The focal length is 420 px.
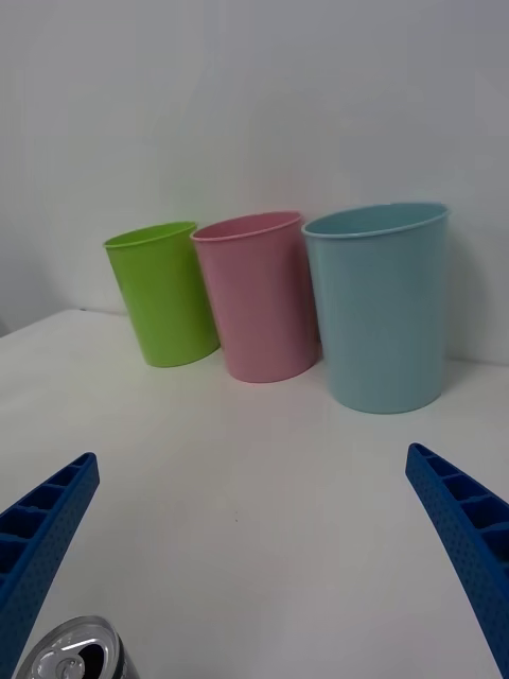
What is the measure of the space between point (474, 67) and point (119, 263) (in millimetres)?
535

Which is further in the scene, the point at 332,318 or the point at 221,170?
the point at 221,170

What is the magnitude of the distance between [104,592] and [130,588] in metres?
0.02

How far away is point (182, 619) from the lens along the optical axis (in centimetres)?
32.4

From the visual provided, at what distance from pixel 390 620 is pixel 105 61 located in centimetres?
86.4

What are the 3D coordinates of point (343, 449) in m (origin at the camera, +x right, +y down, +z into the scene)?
(0.104, 0.120, 0.468)

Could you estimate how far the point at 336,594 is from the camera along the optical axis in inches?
12.60

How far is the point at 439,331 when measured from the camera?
480 millimetres

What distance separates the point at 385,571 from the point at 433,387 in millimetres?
246

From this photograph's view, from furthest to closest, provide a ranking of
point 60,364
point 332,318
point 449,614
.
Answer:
point 60,364 → point 332,318 → point 449,614

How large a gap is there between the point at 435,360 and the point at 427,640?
0.967 ft

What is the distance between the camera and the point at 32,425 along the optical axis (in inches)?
25.18

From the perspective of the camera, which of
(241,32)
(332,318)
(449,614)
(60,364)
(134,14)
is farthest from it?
(60,364)

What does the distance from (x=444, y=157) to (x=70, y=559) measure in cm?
59.9

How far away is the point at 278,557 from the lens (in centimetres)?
35.9

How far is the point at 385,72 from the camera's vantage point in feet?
1.61

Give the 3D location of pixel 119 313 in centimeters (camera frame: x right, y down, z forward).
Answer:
(-32.9, -7.4, 104.8)

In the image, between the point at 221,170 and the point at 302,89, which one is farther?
the point at 221,170

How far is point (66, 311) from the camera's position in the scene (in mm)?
1194

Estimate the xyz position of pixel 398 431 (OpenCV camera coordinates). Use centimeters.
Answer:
(17.1, 10.2, 48.0)

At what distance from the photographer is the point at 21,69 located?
2.718ft

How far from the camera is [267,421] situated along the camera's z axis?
0.54 meters
